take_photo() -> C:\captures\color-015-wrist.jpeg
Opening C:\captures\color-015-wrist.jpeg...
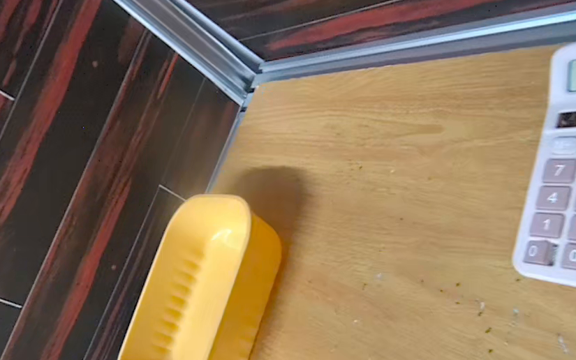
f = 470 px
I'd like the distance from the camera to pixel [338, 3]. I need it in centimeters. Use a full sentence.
The depth at pixel [338, 3] is 54.2 centimetres.
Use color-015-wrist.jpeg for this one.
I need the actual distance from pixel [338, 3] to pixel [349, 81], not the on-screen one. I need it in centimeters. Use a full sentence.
Taking depth into account, pixel [338, 3] and pixel [349, 81] are 7.6 centimetres apart.
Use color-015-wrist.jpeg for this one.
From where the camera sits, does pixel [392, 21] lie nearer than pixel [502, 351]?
No
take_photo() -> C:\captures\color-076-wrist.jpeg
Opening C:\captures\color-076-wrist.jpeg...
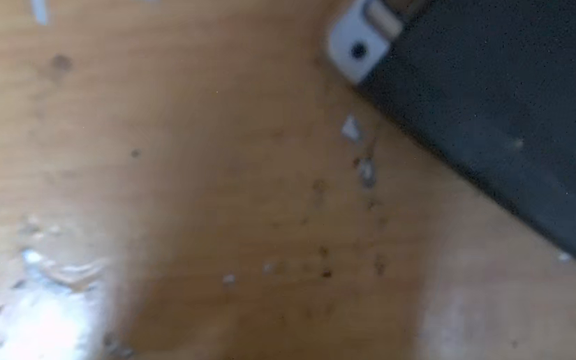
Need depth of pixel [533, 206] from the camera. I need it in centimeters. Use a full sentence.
In camera coordinates, pixel [533, 206] has a depth of 7.7 centimetres.
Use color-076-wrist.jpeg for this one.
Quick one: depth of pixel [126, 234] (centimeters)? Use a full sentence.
The picture puts pixel [126, 234] at a depth of 8.4 centimetres.
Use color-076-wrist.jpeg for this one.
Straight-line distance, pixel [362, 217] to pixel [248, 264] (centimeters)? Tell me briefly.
Straight-line distance, pixel [362, 217] to pixel [248, 264]: 2.2 centimetres.
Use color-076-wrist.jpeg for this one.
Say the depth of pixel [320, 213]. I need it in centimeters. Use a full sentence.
The estimated depth of pixel [320, 213] from the camera is 8.6 centimetres.
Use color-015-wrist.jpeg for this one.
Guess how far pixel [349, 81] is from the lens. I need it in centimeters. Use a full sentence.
In camera coordinates, pixel [349, 81] has a depth of 56.7 centimetres.
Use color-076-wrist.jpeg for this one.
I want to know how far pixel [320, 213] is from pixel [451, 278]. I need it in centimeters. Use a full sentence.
From pixel [320, 213] to pixel [451, 278] it is 2.7 centimetres.
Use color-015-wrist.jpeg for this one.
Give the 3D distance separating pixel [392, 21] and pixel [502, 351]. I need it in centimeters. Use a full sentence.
Measured point to point, pixel [392, 21] and pixel [502, 351] are 33.1 centimetres apart.
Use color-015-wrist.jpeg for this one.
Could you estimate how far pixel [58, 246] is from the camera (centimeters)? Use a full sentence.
The camera sees pixel [58, 246] at a depth of 59.3 centimetres.
